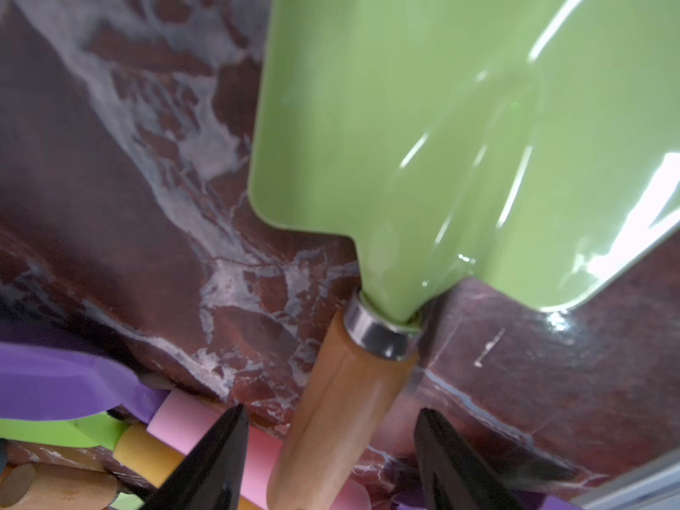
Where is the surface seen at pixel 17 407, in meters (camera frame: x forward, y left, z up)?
(0.111, 0.132, -0.058)

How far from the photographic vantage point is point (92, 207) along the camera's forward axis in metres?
0.071

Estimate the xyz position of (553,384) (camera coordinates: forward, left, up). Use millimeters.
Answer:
(95, -68, -39)

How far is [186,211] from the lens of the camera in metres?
0.069

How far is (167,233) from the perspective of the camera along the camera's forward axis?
74mm

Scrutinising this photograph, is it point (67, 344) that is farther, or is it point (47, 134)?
point (67, 344)

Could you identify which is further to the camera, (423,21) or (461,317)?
(461,317)

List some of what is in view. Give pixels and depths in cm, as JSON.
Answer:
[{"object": "wooden handle", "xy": [349, 406], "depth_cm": 6.9}]

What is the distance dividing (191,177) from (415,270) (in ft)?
0.173

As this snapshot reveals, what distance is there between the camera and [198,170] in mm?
62

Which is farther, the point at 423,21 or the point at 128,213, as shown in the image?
the point at 128,213

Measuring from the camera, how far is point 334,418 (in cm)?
7.1

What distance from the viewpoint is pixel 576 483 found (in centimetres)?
13.6

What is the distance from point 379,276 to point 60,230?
0.087 meters

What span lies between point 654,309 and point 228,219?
0.106 m

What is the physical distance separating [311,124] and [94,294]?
0.307 ft

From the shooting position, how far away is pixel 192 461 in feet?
0.223

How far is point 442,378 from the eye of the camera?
9.9cm
